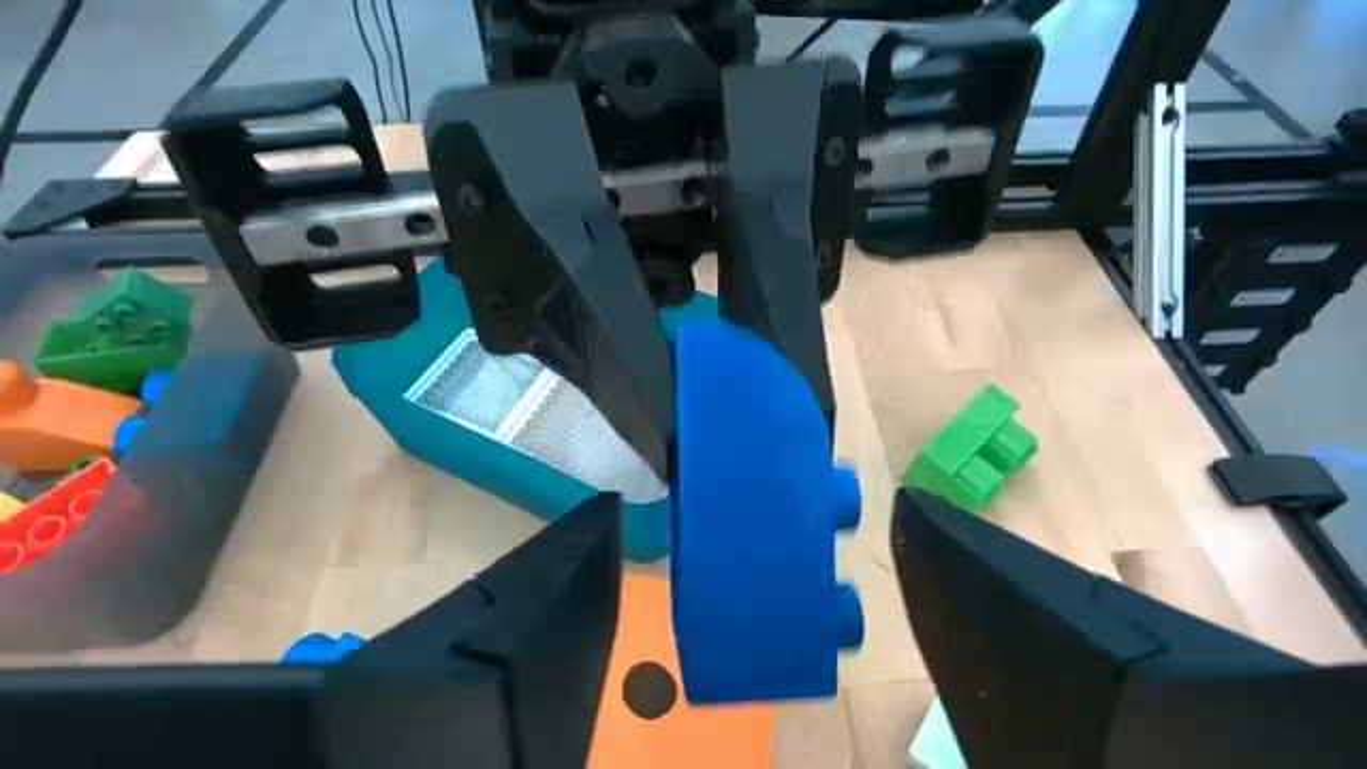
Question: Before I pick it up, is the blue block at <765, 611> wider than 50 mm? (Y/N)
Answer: N

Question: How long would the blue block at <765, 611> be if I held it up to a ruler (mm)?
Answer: about 44 mm

